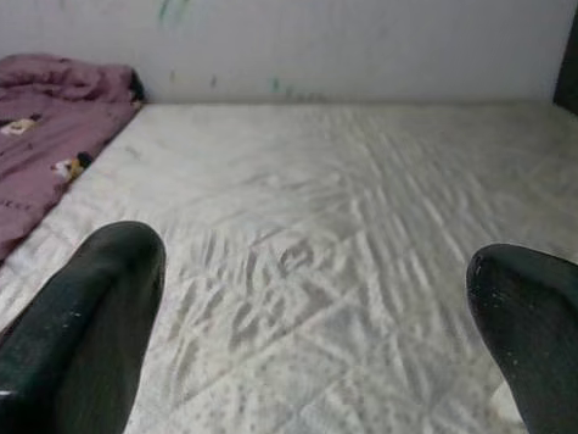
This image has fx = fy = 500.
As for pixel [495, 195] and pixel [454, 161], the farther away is pixel [454, 161].
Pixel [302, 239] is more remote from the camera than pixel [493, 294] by 73.7 cm.
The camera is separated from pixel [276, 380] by 56.7 cm.
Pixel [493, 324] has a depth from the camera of 9.3 cm.
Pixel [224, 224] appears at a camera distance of 87.2 cm.
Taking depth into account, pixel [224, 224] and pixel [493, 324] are 79.4 cm apart.
